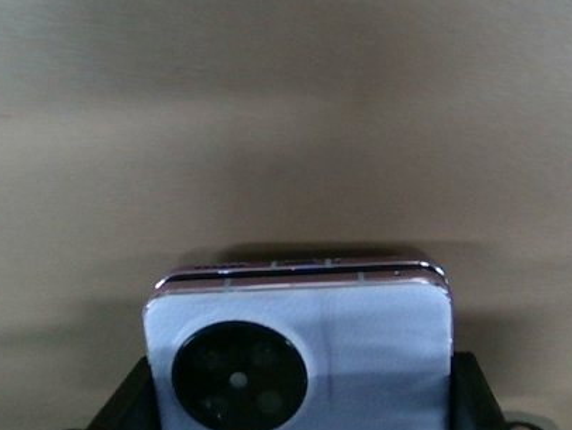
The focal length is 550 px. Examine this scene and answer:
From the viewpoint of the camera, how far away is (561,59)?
11.6 cm

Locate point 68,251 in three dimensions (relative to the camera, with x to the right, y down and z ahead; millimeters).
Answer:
(-59, 10, 156)

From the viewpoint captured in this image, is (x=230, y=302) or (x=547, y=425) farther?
(x=547, y=425)

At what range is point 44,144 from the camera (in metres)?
0.144

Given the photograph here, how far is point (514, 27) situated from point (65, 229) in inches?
4.92

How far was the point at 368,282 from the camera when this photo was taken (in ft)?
0.419

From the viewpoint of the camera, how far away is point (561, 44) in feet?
0.376

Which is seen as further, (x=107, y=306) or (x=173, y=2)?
(x=107, y=306)

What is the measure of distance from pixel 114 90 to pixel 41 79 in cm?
1.8

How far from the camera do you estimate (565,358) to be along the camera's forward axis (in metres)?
0.147

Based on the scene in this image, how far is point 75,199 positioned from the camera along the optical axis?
0.149m

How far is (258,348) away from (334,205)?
0.039 m

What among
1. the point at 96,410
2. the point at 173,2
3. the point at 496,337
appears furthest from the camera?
the point at 96,410

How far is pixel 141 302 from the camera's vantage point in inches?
6.28

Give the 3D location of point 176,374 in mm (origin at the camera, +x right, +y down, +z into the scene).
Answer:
(-25, 37, 134)

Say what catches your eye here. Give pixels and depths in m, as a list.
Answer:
- phone [297,387]: 0.133 m

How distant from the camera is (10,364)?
176 millimetres
